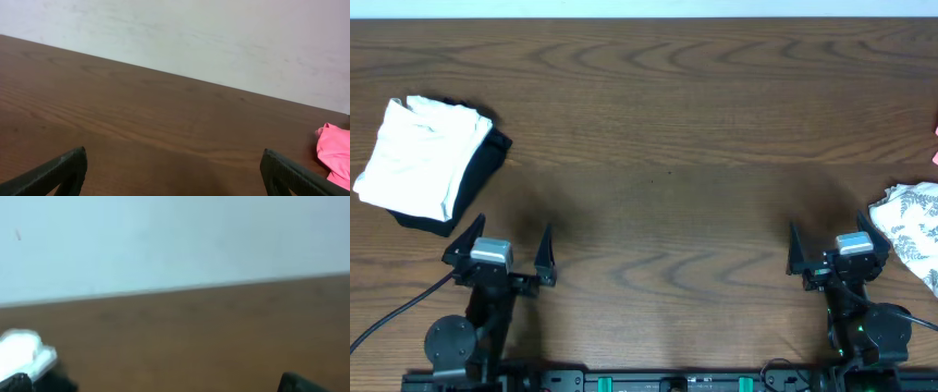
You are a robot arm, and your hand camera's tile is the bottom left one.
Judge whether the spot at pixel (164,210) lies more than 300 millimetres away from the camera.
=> Yes
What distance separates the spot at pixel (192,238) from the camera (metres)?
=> 0.636
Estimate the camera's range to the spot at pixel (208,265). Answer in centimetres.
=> 67.6
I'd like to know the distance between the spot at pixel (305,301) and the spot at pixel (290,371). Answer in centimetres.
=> 26.6
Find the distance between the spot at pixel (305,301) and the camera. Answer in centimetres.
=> 63.1
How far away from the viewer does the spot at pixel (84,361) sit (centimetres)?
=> 42.7
